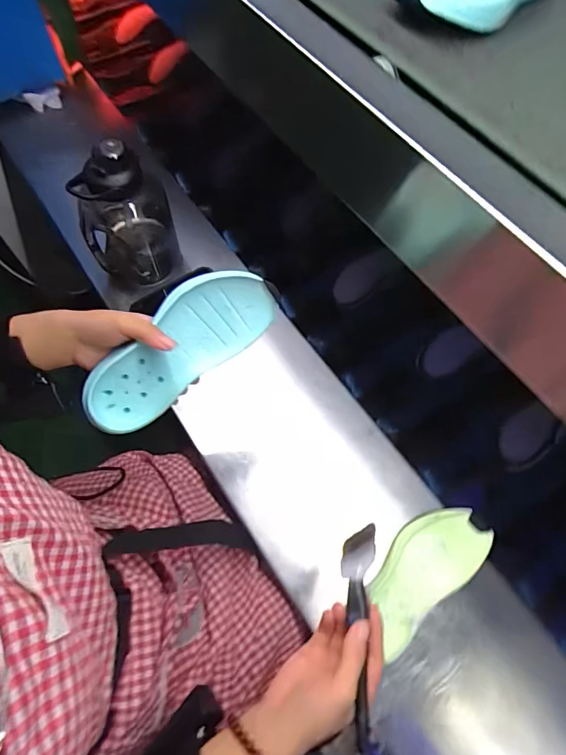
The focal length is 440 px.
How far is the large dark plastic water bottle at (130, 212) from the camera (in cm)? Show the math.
Opposite edges: (103, 139), (155, 285)
Physical span ≈ 24.5 cm
Apparent span = sqrt((155 - 103)^2 + (285 - 139)^2) = 155 px
Distance = focal length * physical span / apparent span = 440 * 24.5 / 155 = 69.5 cm
